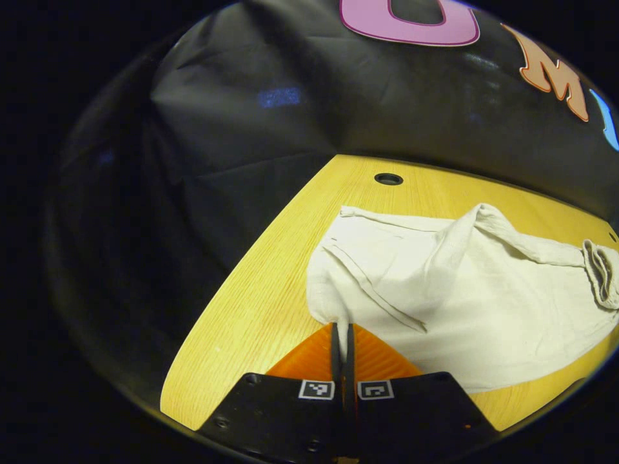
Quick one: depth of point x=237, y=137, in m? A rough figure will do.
I'd say 0.42 m.
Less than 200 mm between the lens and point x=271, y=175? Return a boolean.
false
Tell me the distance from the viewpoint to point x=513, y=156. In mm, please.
Maybe 273 mm.
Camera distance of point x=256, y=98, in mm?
Depth: 357 mm.
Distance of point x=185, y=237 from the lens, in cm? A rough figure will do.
Maybe 52 cm.
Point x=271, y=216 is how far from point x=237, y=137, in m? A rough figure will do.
approx 0.26 m
